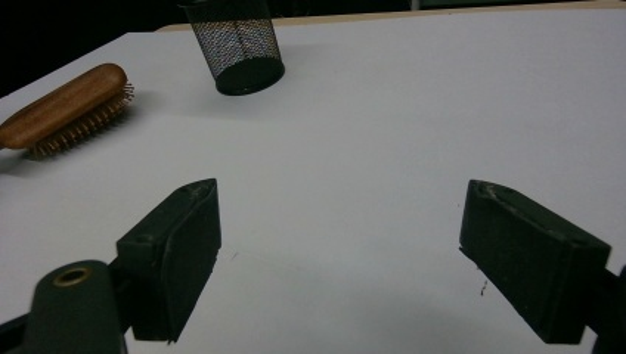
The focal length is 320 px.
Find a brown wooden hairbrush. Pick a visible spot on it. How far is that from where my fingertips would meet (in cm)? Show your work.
Where the fingertips would meet: pixel (337, 201), depth ≈ 11.2 cm
Brown wooden hairbrush: pixel (81, 106), depth ≈ 31.7 cm
Ahead = object depth − fingertip depth = 31.7 − 11.2 = 20.5 cm
Right of the fingertips ≈ -23.8 cm
Down from the fingertips ≈ -7.9 cm
Straight-line distance = √(ahead² + right² + down²) = √(20.5² + (-23.8)² + (-7.9)²) = 32.4 cm
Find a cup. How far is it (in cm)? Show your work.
Pixel: (231, 22)
Edge pixels: (202, 51), (272, 27)
Span in pixels = √((272 − 202)² + (51 − 27)²) = 74 px
Real span ≈ 7.6 cm
Distance = focal length × real span ÷ span in pixels = 320 × 7.6 ÷ 74 = 32.9 cm
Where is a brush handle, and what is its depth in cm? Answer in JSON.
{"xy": [92, 89], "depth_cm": 32.1}
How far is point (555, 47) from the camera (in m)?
0.297
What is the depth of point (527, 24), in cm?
34.3
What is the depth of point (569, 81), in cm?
25.6
